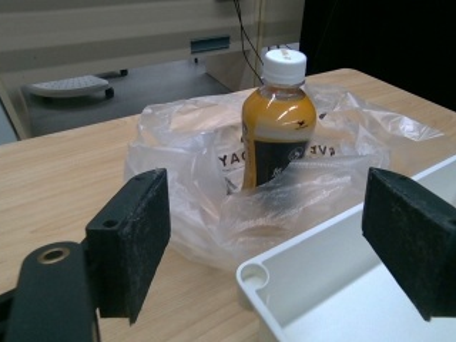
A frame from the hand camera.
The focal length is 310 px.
Width of the white cap please. Report lengths in centimeters.
=> roughly 2.8 cm
